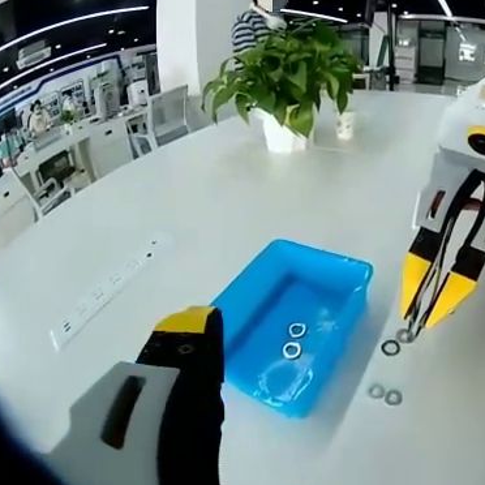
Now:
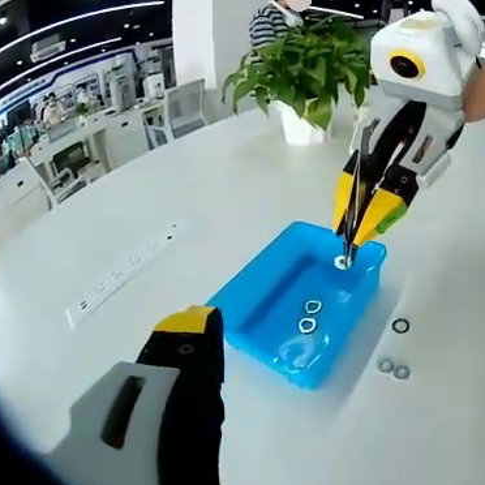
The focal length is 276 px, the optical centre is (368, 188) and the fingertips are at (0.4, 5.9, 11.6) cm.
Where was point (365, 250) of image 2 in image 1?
[351, 269]
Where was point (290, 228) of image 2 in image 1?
[271, 246]
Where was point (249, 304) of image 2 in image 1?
[230, 328]
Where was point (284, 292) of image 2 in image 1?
[266, 315]
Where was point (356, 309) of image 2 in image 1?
[343, 331]
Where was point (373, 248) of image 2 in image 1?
[359, 266]
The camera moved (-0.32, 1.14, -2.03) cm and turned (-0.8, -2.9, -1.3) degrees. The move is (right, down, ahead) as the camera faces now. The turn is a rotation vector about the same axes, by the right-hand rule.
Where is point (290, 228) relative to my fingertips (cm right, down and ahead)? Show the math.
Match in image 1: (271, 246)
Lens distortion: too large to triangulate
Estimated depth ≈ 31.5 cm
Right of the camera ≈ -9.3 cm
Down from the camera ≈ 4.8 cm
From the fingertips = (right, down, depth) − fingertips = (-9.3, 4.8, 31.5) − (0.4, 5.9, 11.6) = (-9.7, -1.1, 19.9) cm
If I closed now, would that point be between the fingertips? no
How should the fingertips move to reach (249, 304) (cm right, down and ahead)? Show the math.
Match in image 1: (230, 328)
Lens distortion: too large to triangulate
Estimated depth ≈ 25.4 cm
Right of the camera ≈ -12.6 cm
Down from the camera ≈ 12.3 cm
From the fingertips = (right, down, depth) − fingertips = (-12.6, 12.3, 25.4) − (0.4, 5.9, 11.6) = (-13.0, 6.4, 13.8) cm
If I closed now, would that point be between the fingertips? no
